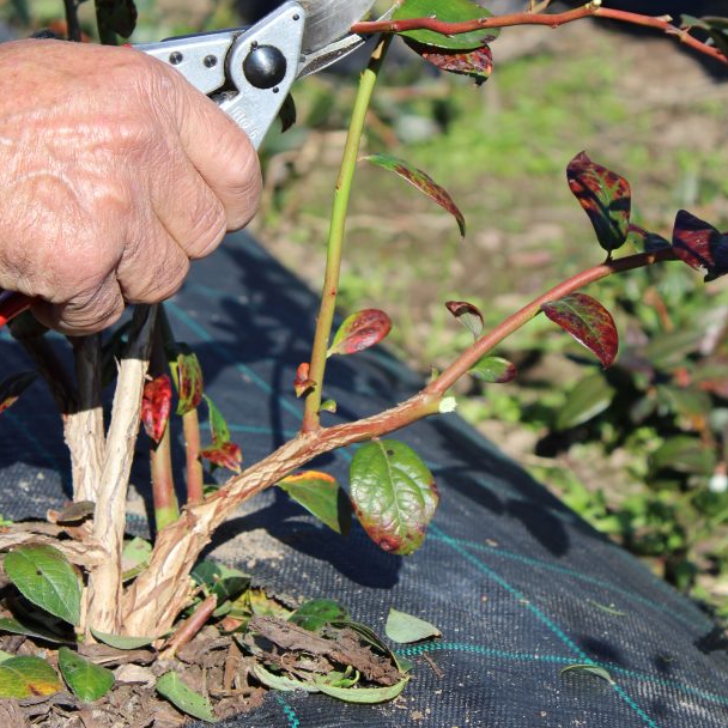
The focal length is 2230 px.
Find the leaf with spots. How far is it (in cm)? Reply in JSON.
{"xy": [393, 495], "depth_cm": 84.4}
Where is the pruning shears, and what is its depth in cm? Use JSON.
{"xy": [246, 77], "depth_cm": 85.3}
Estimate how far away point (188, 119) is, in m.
0.823
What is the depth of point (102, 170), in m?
0.803
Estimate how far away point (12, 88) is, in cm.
81.4
